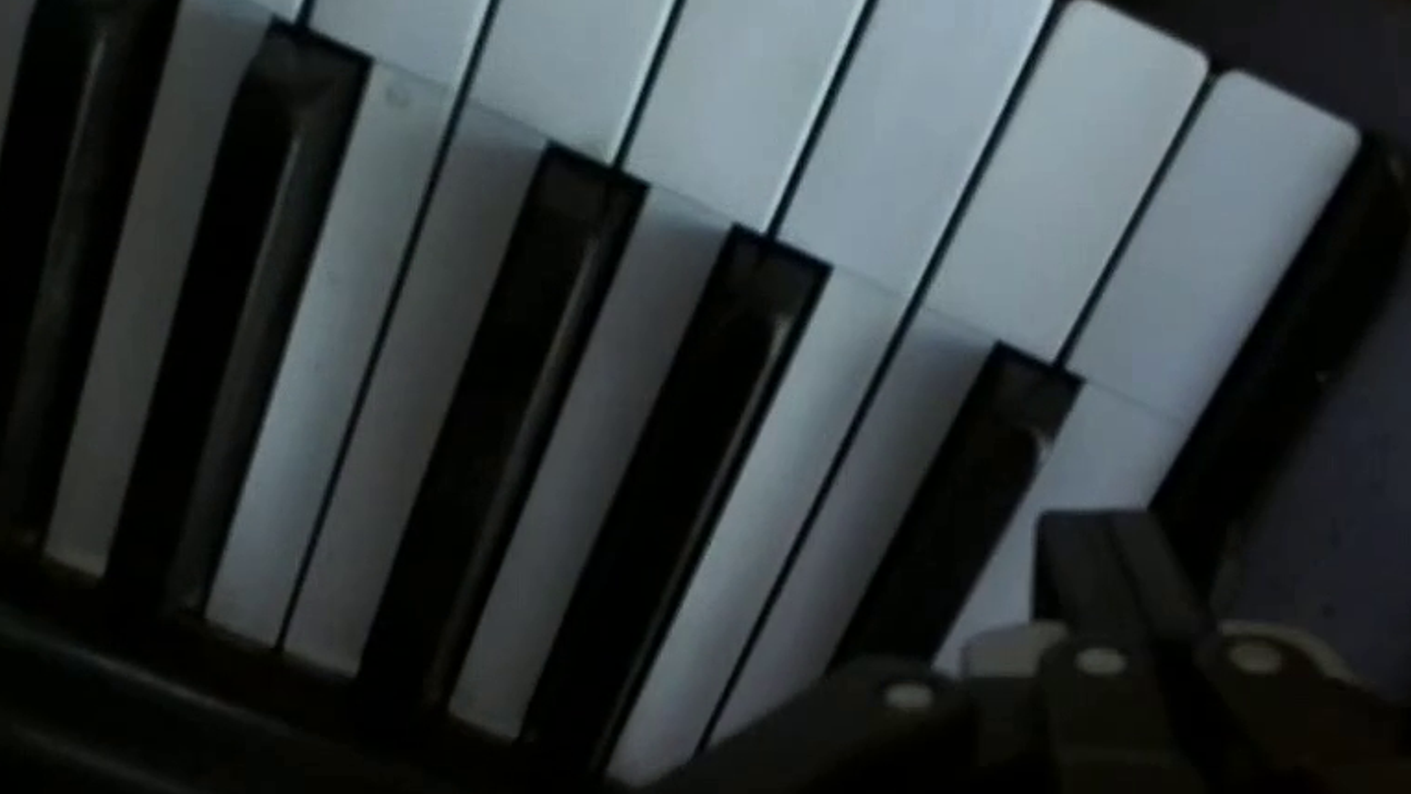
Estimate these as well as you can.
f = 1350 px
(1) Determine whether the black key near (767, 283) is narrower than 3.5 centimetres. Answer yes or no.
Solution: Yes.
(2) Can you measure the keyboard near (462, 237) to the black key near (767, 283) in cm? Round it.
Solution: Roughly 5 centimetres.
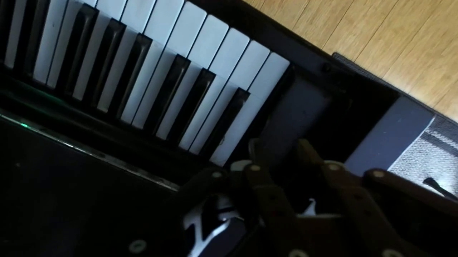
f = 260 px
(3) Can you measure the keyboard near (161, 79) to the grey rug near (428, 160) in cm? Round it.
Solution: Roughly 132 centimetres.
